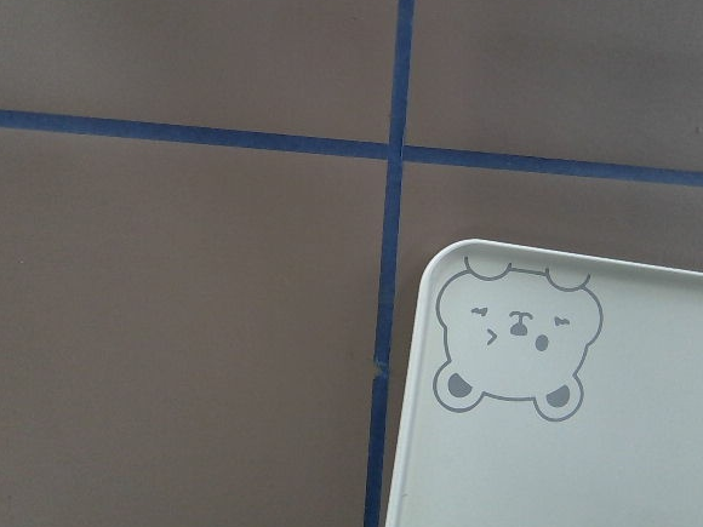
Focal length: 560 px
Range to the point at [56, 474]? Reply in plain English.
About 330 millimeters from the camera.

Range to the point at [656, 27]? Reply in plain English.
About 372 millimeters from the camera.

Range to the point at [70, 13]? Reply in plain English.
About 319 millimeters from the camera.

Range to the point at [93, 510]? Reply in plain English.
About 334 millimeters from the camera.

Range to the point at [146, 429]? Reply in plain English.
About 337 millimeters from the camera.

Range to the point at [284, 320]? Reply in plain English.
About 346 millimeters from the camera.

